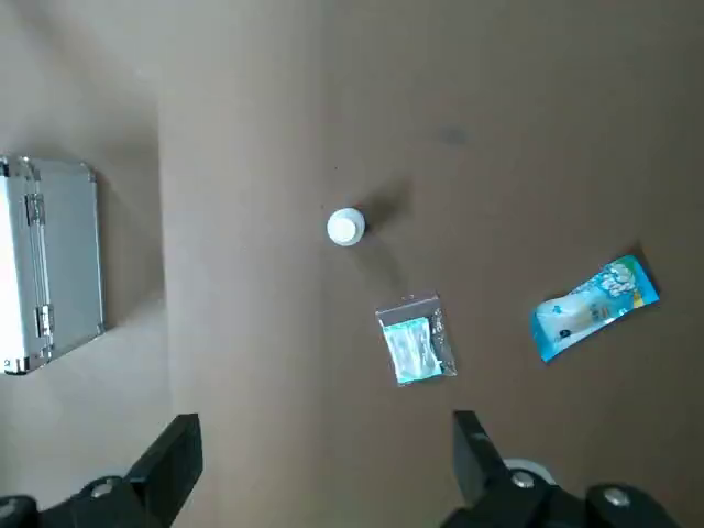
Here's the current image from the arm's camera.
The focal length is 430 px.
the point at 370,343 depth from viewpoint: 621 mm
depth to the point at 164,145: 594 mm
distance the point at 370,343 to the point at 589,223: 346 mm
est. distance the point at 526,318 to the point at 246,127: 474 mm
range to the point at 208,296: 624 mm
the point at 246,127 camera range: 584 mm
